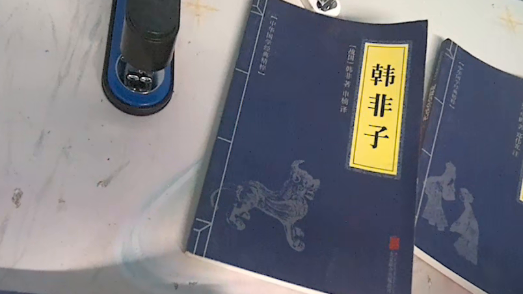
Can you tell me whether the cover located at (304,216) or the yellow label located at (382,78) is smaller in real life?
The yellow label
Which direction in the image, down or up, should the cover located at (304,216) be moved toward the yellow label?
Up
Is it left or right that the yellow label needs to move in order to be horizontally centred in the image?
Left
